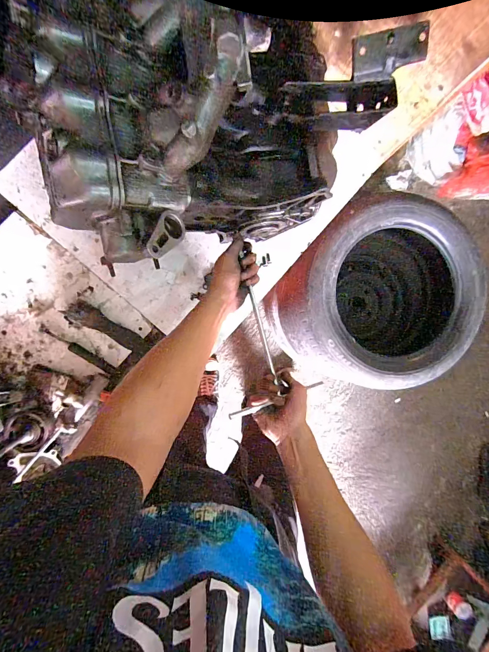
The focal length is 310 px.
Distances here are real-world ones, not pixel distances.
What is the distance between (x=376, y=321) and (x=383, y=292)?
0.104 metres

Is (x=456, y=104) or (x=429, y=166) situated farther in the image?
(x=429, y=166)

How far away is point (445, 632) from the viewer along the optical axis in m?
1.203

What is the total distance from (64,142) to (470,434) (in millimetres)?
1817

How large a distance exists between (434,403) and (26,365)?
5.324 ft

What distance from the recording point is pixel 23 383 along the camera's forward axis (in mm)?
637

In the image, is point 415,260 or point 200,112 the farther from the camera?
point 415,260

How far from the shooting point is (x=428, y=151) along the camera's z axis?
130.2 cm

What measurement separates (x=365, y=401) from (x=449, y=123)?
118.3cm

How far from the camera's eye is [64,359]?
26.25 inches

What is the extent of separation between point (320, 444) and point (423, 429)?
508 mm

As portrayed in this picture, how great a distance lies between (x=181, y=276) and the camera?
2.274 ft

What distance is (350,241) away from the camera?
0.868 meters

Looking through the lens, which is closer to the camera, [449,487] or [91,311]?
[91,311]

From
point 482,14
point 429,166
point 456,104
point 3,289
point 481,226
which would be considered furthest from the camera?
point 481,226

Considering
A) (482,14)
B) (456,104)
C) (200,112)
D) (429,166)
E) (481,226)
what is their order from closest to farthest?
(200,112) < (482,14) < (456,104) < (429,166) < (481,226)

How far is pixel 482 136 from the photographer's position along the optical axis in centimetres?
124.5

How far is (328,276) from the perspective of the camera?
0.849 metres

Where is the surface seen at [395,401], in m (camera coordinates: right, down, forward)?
(0.693, 0.348, 1.433)

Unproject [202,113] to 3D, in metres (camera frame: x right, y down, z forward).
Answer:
(-0.048, -0.241, 0.353)

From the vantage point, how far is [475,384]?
4.881 ft

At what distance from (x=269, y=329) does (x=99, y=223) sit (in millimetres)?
1026

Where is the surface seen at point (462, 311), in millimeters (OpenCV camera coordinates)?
(636, -42, 912)
